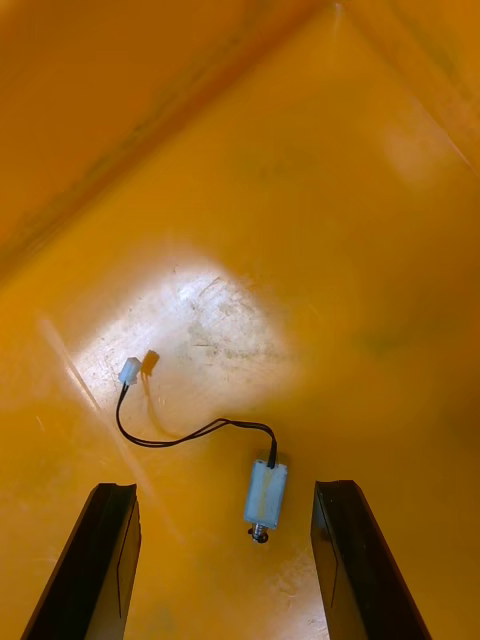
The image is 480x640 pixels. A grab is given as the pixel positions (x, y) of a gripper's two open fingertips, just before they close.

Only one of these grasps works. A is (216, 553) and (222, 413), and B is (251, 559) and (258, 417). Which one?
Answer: B

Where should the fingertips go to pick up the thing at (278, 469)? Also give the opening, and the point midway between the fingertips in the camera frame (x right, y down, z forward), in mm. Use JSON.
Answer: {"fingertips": [[218, 481], [317, 500]], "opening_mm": 34, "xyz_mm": [12, 61, 132]}

